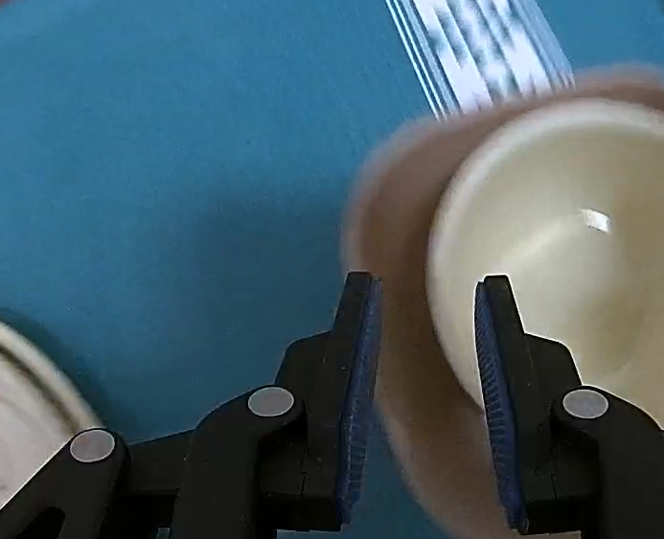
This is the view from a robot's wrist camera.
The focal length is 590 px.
**Question:** Tell me the distance between the camera and the spot at pixel (525,468). Answer in cm.
**Answer:** 7.3 cm

**Question:** Tell me the distance between the camera and the spot at pixel (214,320). Answer in cm.
**Answer:** 22.8 cm

**Question:** Tell me the distance between the camera and the spot at pixel (160,228). Answer in cm.
**Answer:** 23.8 cm

**Question:** Tell me the distance between the camera and the spot at pixel (586,15). Answer in cm.
**Answer:** 23.2 cm

**Question:** Tell me the distance between the camera and the spot at pixel (247,454). Answer in cm.
**Answer:** 7.3 cm

**Question:** Tell me the distance between the camera and the spot at pixel (412,37). Answer in cm.
**Answer:** 24.2 cm

**Question:** I want to know how far the spot at pixel (623,467) is from the camera. Answer in cm.
**Answer:** 6.5 cm

